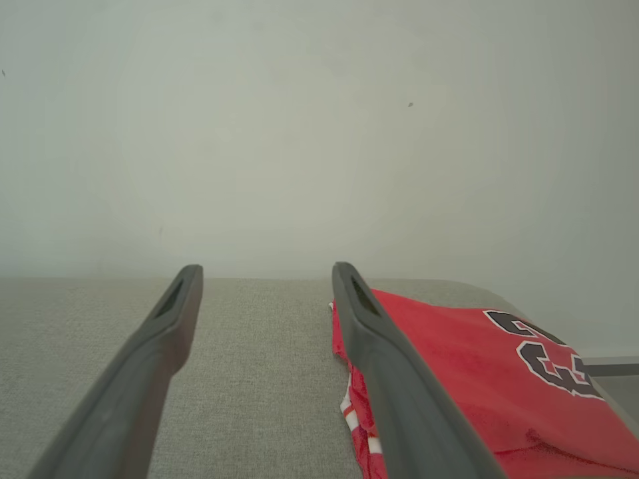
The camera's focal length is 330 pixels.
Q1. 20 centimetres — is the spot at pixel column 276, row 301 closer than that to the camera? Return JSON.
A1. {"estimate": false}

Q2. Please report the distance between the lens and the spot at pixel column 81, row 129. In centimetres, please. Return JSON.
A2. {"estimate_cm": 42.8}

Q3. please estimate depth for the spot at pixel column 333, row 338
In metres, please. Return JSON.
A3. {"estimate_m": 0.318}

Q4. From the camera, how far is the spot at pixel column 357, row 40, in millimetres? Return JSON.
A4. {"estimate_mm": 425}

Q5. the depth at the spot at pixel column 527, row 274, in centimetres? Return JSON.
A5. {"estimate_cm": 61.2}

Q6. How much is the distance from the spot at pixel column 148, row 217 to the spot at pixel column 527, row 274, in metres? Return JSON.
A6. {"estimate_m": 0.652}

